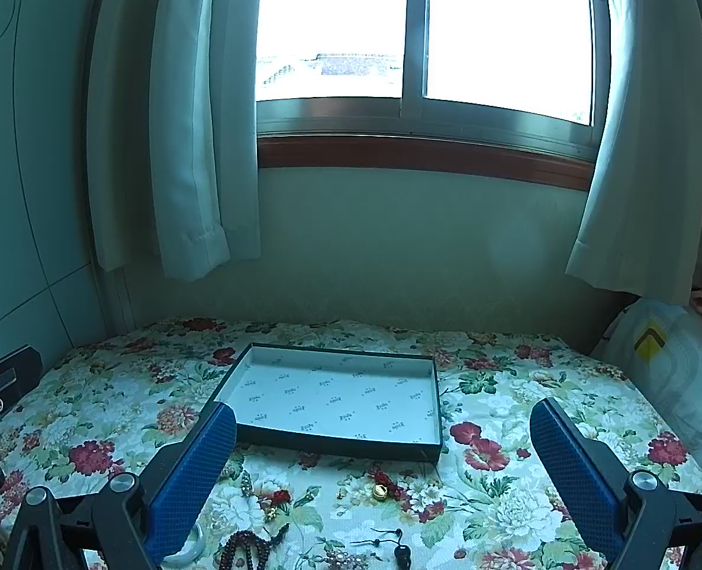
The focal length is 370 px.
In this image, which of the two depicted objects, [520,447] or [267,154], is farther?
[267,154]

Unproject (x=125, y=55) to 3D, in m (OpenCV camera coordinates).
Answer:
(-0.509, -0.508, 0.564)

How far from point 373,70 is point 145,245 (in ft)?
2.311

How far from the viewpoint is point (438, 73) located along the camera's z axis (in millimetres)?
778

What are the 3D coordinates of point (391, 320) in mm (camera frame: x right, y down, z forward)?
(98, 86, 872)

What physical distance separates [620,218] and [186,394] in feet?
2.829

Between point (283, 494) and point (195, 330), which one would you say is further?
point (195, 330)

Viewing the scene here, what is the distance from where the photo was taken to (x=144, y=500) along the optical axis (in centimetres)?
6.6

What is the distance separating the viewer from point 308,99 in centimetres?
84.5

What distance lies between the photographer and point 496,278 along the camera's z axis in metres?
0.813

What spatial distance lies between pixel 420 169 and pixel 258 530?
711 millimetres

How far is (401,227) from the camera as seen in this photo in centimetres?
79.3

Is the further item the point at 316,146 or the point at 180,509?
the point at 316,146

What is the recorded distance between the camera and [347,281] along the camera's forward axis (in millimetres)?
846

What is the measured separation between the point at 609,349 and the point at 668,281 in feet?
0.779

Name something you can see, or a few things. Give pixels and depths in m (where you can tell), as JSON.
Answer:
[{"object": "pearl brooch", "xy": [347, 565], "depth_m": 0.273}, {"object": "dark beads", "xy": [244, 559], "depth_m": 0.285}, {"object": "window", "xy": [426, 15]}, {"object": "bangle", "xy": [186, 553]}, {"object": "little gold bell", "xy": [380, 491], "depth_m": 0.374}]

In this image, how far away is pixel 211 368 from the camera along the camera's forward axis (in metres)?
0.623

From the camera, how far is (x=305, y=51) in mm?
793
